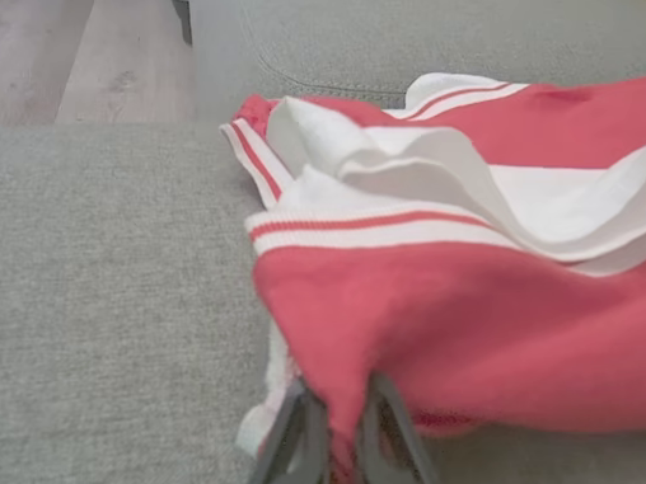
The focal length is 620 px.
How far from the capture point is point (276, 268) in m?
0.117

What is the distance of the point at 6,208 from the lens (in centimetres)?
19.9

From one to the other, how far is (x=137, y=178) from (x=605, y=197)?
15.2 cm

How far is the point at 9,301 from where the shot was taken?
15.6 centimetres

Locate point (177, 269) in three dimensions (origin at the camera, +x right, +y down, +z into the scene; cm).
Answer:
(-4.0, 0.8, 17.1)

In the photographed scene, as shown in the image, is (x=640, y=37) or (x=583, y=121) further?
(x=640, y=37)

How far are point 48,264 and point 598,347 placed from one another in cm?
13.9

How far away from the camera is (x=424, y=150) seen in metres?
0.149

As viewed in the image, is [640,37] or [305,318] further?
[640,37]

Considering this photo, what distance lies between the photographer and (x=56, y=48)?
1533mm

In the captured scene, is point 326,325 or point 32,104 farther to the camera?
point 32,104

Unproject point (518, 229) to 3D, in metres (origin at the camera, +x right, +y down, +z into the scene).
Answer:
(0.048, -0.003, 0.154)

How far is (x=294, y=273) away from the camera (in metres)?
0.116

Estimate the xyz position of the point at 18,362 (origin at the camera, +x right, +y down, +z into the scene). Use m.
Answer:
(-0.068, 0.027, 0.137)

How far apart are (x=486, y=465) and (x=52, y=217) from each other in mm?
147

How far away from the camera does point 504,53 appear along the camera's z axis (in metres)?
0.520

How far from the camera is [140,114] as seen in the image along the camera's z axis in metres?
1.239

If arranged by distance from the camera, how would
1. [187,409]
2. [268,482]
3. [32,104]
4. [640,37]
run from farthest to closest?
[32,104], [640,37], [187,409], [268,482]

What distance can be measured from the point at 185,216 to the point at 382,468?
0.135m

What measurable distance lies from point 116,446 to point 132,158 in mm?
146

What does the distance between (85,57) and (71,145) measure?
53.81 inches

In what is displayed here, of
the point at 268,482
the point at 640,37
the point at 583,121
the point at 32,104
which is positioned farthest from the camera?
the point at 32,104

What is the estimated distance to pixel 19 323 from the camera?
0.149 m
